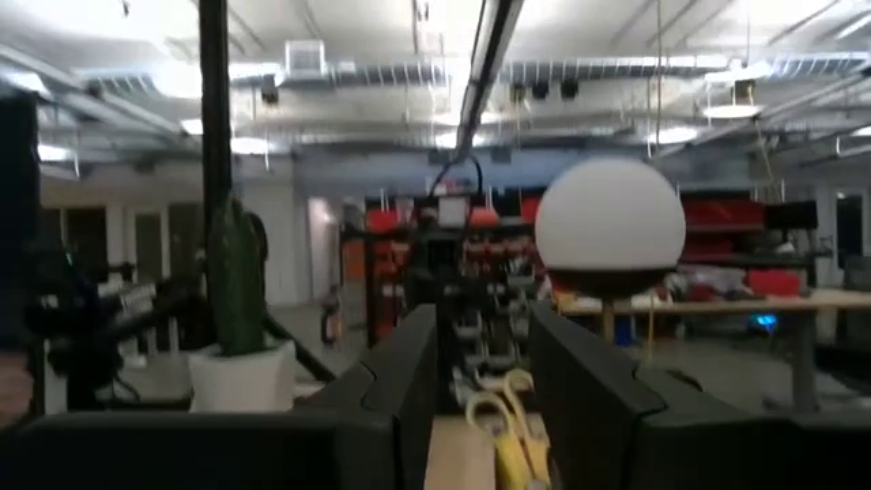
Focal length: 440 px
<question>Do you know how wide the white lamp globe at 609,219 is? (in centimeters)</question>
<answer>18.9cm.</answer>
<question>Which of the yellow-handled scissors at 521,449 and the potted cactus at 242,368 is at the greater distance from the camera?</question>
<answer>The potted cactus.</answer>
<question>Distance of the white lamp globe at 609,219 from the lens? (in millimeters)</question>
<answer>554mm.</answer>
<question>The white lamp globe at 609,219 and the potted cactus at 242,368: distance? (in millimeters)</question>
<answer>522mm.</answer>
